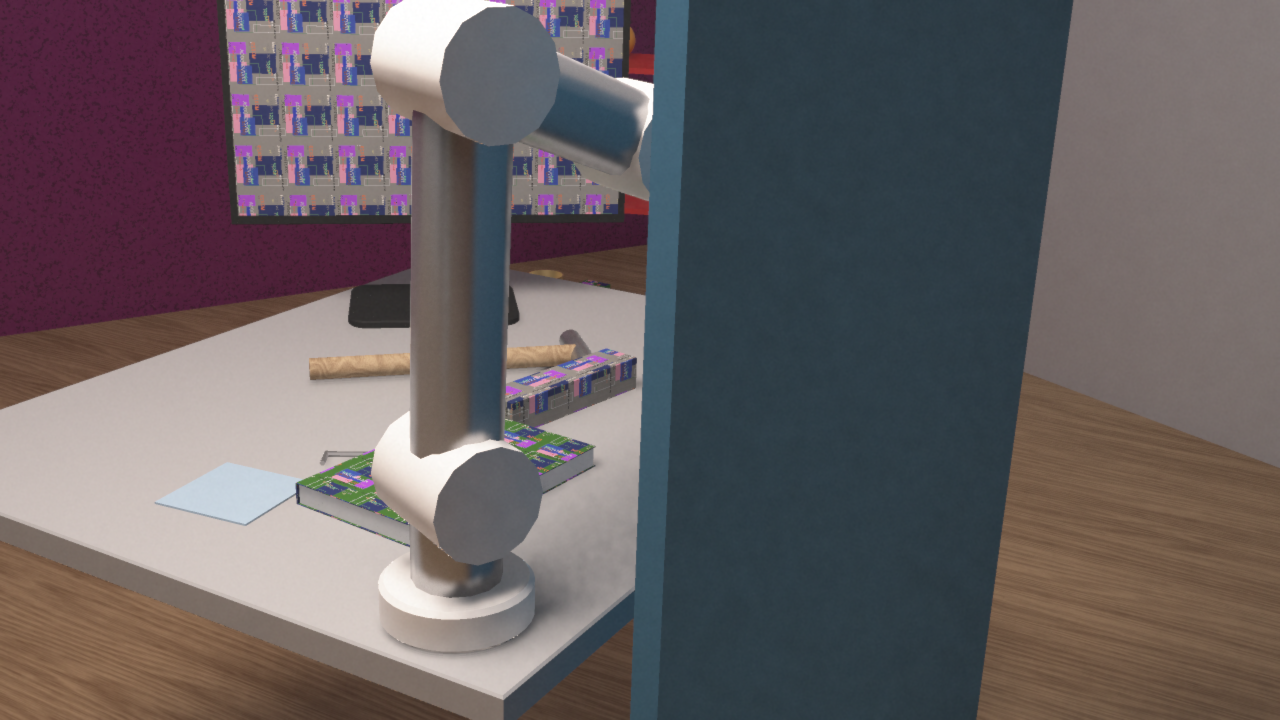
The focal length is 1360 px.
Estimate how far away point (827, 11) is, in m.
0.906
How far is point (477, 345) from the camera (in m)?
0.961
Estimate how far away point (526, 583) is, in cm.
104.4
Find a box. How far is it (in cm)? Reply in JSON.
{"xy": [569, 387], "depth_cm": 146.0}
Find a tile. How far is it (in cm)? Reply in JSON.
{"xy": [233, 494], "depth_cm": 125.1}
